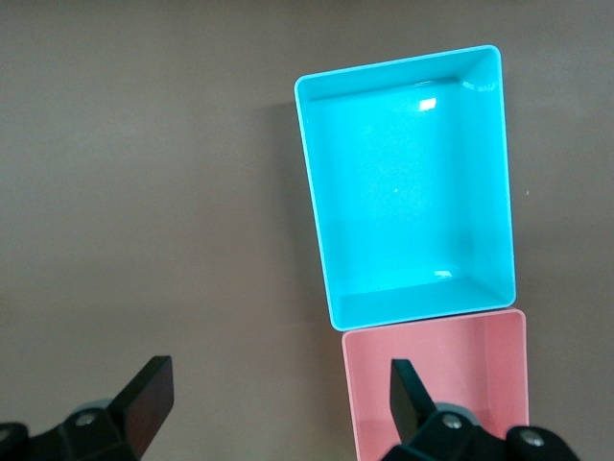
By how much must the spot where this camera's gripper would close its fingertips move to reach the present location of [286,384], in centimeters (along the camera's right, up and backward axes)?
(-2.7, -19.2, -44.8)

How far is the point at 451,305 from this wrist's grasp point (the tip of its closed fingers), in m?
0.387

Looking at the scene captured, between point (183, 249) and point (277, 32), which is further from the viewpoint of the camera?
point (183, 249)

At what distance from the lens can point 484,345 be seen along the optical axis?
590 mm

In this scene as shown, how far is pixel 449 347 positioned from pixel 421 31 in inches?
18.79

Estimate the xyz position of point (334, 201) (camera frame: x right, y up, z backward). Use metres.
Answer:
(0.037, 0.046, -0.559)

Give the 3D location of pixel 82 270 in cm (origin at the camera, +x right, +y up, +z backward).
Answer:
(-36.0, -6.1, -58.6)

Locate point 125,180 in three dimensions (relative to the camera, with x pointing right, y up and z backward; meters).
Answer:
(-0.280, 0.079, -0.562)

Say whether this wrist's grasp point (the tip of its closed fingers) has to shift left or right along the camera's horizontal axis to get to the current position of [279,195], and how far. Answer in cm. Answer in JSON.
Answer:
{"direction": "left", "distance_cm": 3.4}

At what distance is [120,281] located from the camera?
58.8 cm

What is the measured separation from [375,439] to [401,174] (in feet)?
1.452

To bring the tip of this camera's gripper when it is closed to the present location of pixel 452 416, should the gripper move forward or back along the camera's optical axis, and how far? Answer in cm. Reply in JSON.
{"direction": "back", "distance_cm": 5.8}

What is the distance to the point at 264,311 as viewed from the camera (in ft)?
1.940

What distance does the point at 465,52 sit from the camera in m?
0.428

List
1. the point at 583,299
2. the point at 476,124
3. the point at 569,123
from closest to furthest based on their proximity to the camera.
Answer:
the point at 476,124
the point at 569,123
the point at 583,299

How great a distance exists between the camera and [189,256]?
1.900ft

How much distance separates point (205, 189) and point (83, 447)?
49.1 centimetres

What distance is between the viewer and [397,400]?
13.6 centimetres

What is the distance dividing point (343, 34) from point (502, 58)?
8.94 inches

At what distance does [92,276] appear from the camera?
588 mm

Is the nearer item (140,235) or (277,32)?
(277,32)

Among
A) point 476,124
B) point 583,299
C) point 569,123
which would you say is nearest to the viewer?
point 476,124

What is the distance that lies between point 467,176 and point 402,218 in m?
0.113

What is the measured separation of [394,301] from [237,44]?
16.98 inches

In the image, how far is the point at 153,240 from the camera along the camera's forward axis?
1.889 ft

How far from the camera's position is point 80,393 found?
0.622m

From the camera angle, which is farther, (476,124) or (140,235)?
(140,235)
